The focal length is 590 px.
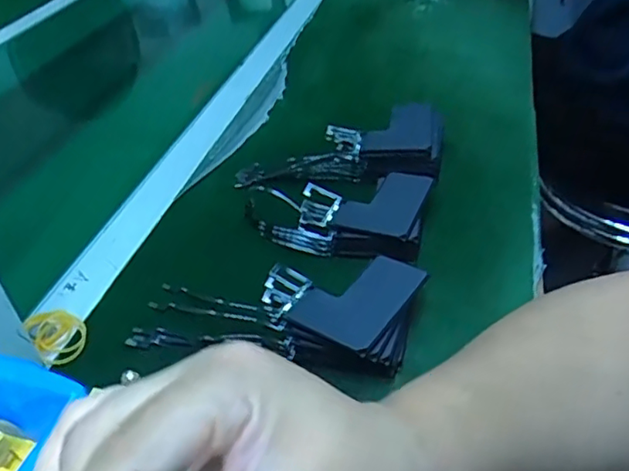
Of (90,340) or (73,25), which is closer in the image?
(90,340)

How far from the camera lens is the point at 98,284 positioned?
43.8 cm

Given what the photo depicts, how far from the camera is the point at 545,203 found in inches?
39.99

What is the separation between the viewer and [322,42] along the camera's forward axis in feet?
2.804

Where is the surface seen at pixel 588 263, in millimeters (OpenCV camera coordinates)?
(540, 56, 1171)

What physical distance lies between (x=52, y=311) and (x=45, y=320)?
1.1cm

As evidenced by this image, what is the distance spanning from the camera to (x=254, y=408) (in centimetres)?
16.2

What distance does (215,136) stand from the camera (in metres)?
0.598

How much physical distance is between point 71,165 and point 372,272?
1872mm

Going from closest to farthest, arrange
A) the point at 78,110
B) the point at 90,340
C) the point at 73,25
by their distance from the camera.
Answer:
the point at 90,340
the point at 73,25
the point at 78,110

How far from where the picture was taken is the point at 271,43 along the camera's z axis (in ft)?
2.556

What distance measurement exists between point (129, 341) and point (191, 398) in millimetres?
248

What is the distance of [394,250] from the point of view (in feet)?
1.388

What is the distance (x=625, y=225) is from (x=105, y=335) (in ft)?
2.533

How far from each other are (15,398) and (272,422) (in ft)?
0.626

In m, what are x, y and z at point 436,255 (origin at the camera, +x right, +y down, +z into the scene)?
(0.087, 0.015, 0.423)

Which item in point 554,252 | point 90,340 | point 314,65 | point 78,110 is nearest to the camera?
point 90,340

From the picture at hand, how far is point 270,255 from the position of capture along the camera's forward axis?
1.470 ft

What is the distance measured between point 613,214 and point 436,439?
80.2 cm

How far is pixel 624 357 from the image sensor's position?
0.879 feet

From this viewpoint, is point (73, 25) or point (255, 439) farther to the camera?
point (73, 25)

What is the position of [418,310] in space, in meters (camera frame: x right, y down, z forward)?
(0.066, 0.048, 0.377)

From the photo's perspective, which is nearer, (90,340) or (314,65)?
(90,340)
